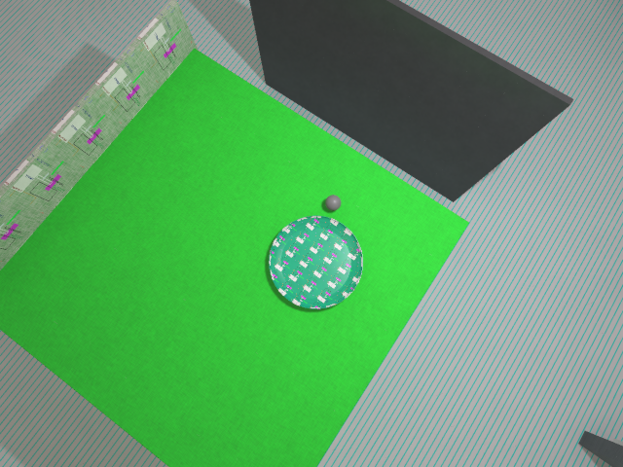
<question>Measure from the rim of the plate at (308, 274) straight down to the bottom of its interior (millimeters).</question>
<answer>22</answer>
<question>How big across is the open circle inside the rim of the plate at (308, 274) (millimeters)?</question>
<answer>272</answer>
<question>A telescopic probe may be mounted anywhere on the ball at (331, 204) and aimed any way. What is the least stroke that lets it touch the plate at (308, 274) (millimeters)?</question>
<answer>24</answer>
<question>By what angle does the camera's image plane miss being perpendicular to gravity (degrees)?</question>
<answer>13</answer>
